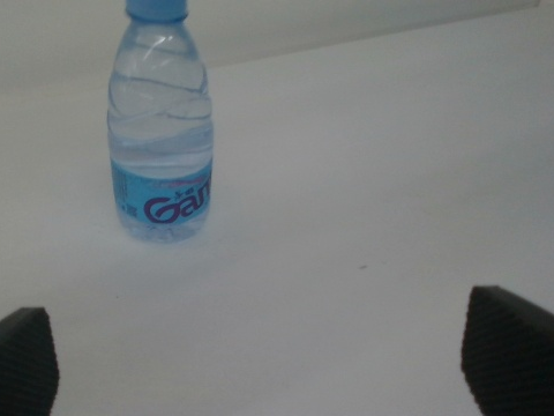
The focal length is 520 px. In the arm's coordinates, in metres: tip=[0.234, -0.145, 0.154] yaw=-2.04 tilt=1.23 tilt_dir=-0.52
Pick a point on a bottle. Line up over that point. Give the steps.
Bottle: at (161, 126)
Going straight down, the gripper lands: below the image
Gap right in the image ≈ -0.037 m
Gap up in the image ≈ 0.183 m
Image right, in the arm's axes = (cos(yaw), sin(yaw)) = (cos(-2.04), sin(-2.04)) = (-0.452, -0.892)
Image up, in the arm's axes = (-sin(yaw), cos(yaw)) = (0.892, -0.452)
Move = gap right * image right + gap up * image up = -0.037 * (-0.452, -0.892) + 0.183 * (0.892, -0.452) = (0.180, -0.050) m
Goal = tip + move = (0.234, -0.145) + (0.180, -0.050) = (0.414, -0.195) m
Length of the move = sqrt(0.180^2 + (-0.050)^2) = 0.187 m
Lined up already (within 0.02 m)? 0.187 >= 0.02, so no
